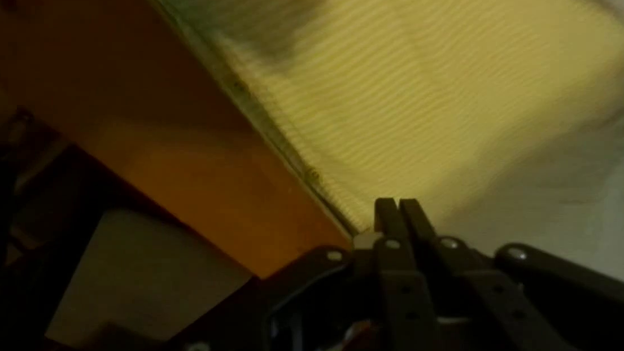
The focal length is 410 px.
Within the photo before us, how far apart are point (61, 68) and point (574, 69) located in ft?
1.44

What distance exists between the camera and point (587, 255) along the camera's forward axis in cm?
74.7

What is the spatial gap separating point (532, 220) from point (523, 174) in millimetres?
124

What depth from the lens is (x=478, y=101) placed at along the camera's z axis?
1.261 feet

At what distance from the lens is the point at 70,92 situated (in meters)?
0.17

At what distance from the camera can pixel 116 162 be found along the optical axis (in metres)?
0.19

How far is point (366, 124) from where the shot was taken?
0.35m

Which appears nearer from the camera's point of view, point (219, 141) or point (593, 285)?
point (593, 285)

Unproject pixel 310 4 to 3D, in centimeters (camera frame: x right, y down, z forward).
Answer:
(-0.1, -11.2, 27.2)

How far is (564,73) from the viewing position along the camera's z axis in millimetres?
404

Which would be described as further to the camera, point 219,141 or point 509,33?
point 509,33

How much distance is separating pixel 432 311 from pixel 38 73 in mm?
160

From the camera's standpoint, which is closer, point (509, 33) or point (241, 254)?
point (241, 254)

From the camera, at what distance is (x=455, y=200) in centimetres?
47.3

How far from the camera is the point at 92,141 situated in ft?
0.60

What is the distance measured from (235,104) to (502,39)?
26.5 centimetres

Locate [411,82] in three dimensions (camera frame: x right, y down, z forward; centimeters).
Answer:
(8.3, -7.8, 34.1)

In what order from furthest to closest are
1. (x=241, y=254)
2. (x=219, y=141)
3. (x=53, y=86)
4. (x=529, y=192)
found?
(x=529, y=192)
(x=241, y=254)
(x=219, y=141)
(x=53, y=86)

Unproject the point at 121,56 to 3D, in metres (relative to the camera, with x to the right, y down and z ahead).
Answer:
(-0.073, -0.046, 0.162)

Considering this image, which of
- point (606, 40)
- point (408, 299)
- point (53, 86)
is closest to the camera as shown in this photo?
point (408, 299)

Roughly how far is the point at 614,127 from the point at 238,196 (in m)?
0.50

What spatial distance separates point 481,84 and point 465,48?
0.05 m

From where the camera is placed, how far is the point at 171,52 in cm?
16.7
